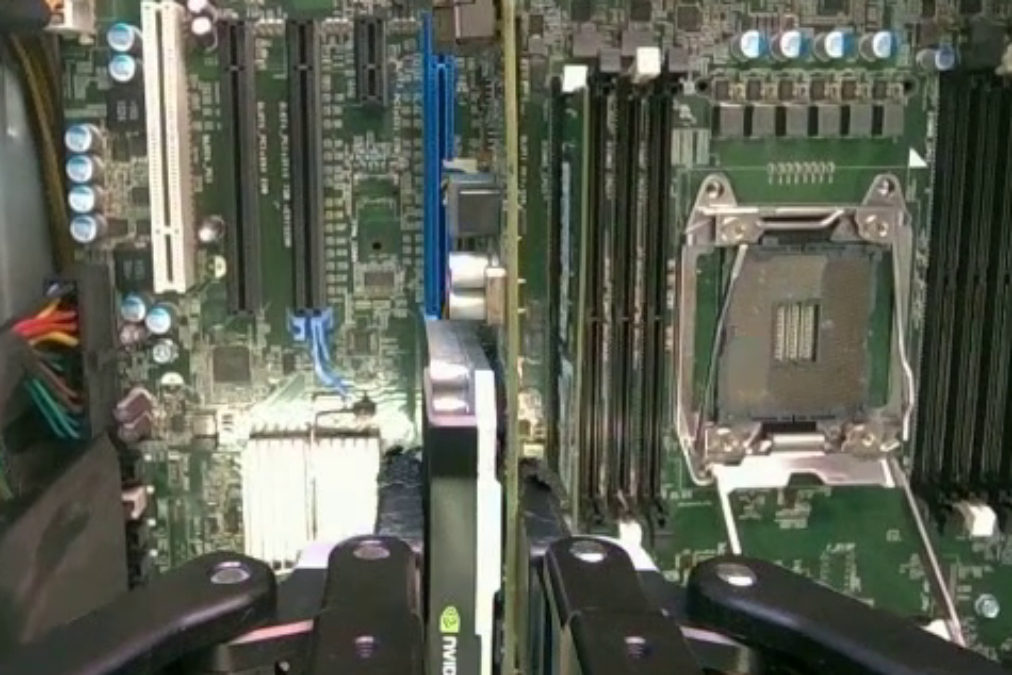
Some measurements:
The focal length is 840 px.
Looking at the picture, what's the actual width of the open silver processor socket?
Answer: 7.5 centimetres.
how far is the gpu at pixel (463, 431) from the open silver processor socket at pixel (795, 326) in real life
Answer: 18.1 centimetres.
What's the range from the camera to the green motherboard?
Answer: 26.5 centimetres.
